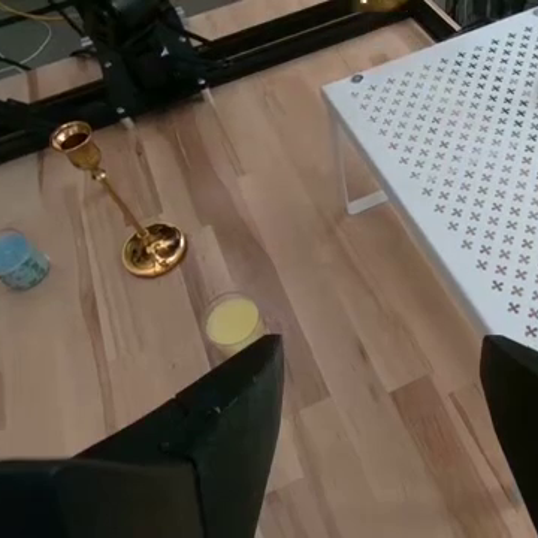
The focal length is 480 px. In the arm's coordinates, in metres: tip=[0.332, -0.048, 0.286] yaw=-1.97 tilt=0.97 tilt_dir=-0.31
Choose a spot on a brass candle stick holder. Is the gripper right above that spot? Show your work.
Brass candle stick holder: pixel (154, 247)
Spot straight below the gripper: (411, 525)
Gap right in the image ≈ -0.243 m
Gap up in the image ≈ 0.256 m
Image right, in the arm's axes = (cos(yaw), sin(yaw)) = (cos(-1.97), sin(-1.97)) = (-0.389, -0.921)
Image up, in the arm's axes = (-sin(yaw), cos(yaw)) = (0.921, -0.389)
Move = gap right × image right + gap up × image up = -0.243 × (-0.389, -0.921) + 0.256 × (0.921, -0.389) = (0.330, 0.124) m
Target = tip + move = (0.332, -0.048) + (0.330, 0.124) = (0.662, 0.076) m
Distance to move = √(0.330² + 0.124²) = 0.353 m
Lined up (within 0.02 m)? 0.353 ≥ 0.02, so no
